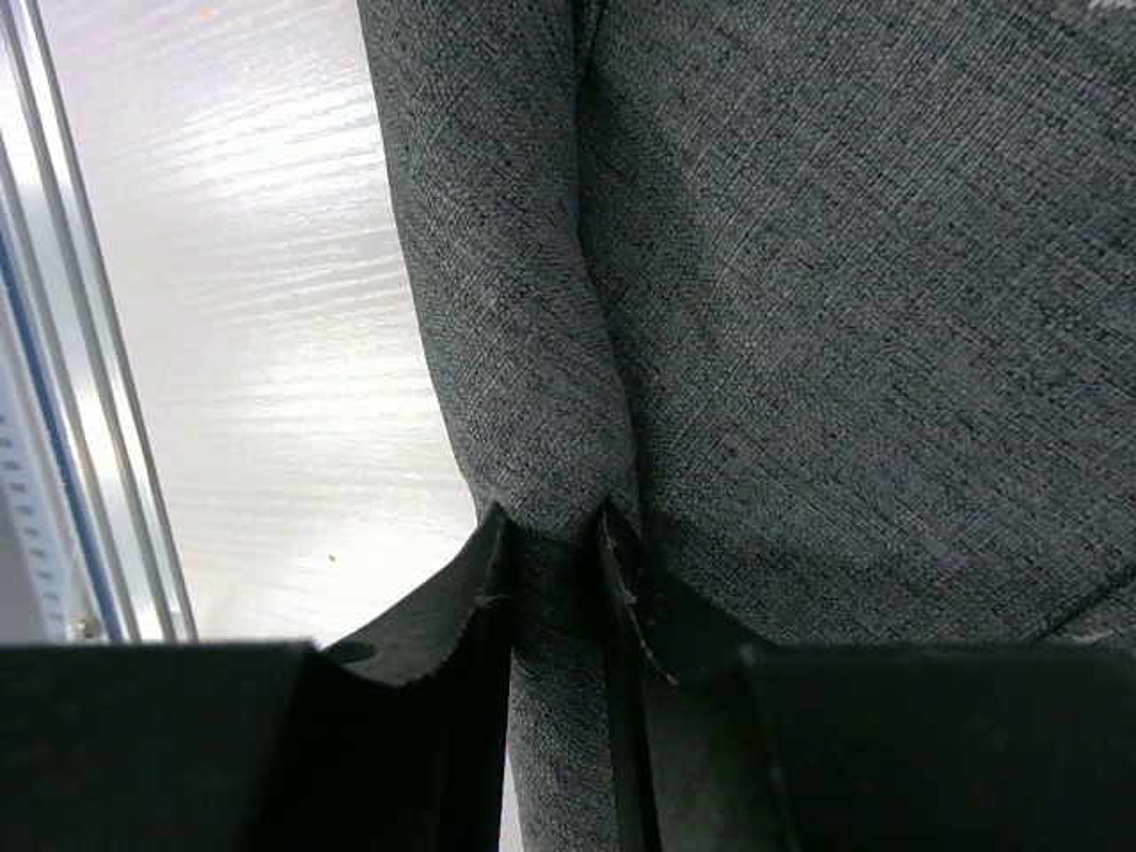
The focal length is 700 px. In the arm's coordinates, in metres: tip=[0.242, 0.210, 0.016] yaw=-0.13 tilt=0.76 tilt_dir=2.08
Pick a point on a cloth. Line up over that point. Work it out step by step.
Cloth: at (774, 274)
Going straight down, the gripper lands at: (583, 504)
Error right in the picture ≈ 0.041 m
Error up in the picture ≈ 0.053 m
Picture right, in the arm's axes = (cos(yaw), sin(yaw)) = (cos(-0.13), sin(-0.13)) = (0.992, -0.130)
Picture up, in the arm's axes = (-sin(yaw), cos(yaw)) = (0.130, 0.992)
Move = error right × picture right + error up × picture up = 0.041 × (0.992, -0.130) + 0.053 × (0.130, 0.992) = (0.048, 0.047) m
Target = tip + move = (0.242, 0.210) + (0.048, 0.047) = (0.290, 0.257) m
Distance to move = √(0.048² + 0.047²) = 0.067 m
Lined up already (within 0.02 m)? 0.067 ≥ 0.02, so no
